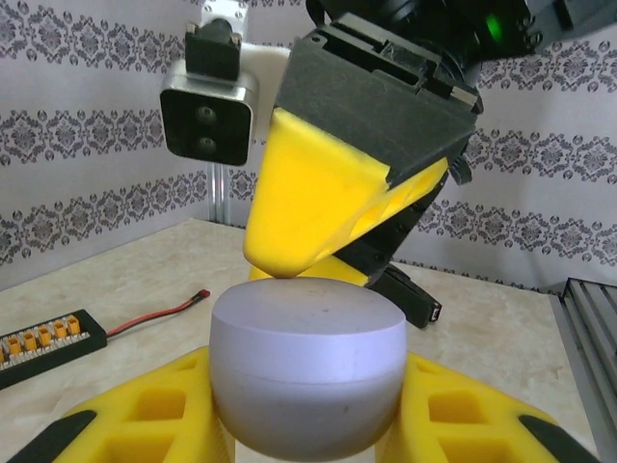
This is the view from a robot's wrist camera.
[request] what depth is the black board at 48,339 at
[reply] The distance between the lens and the black board at 48,339 is 397 mm.
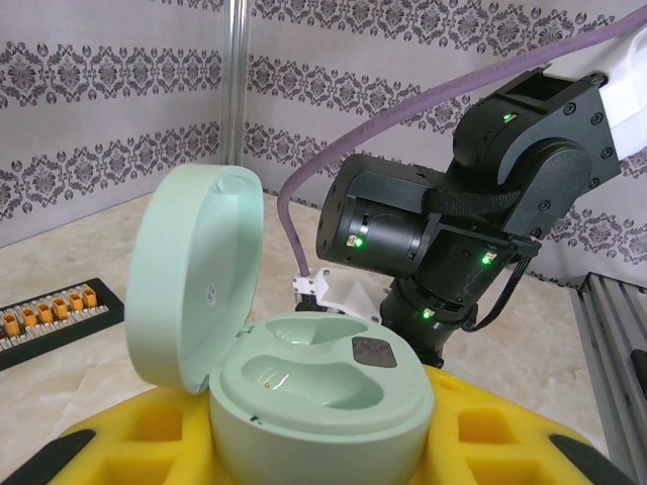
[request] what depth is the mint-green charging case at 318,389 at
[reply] The distance between the lens and the mint-green charging case at 318,389 is 72 mm.
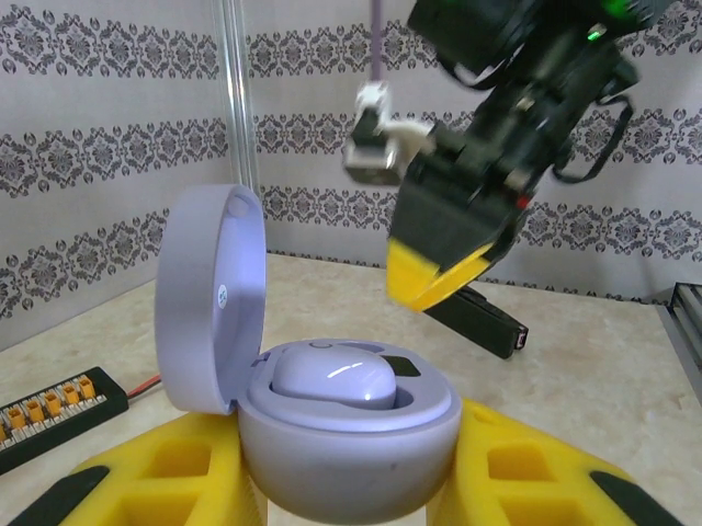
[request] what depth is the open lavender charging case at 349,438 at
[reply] The distance between the lens and the open lavender charging case at 349,438 is 65 mm.
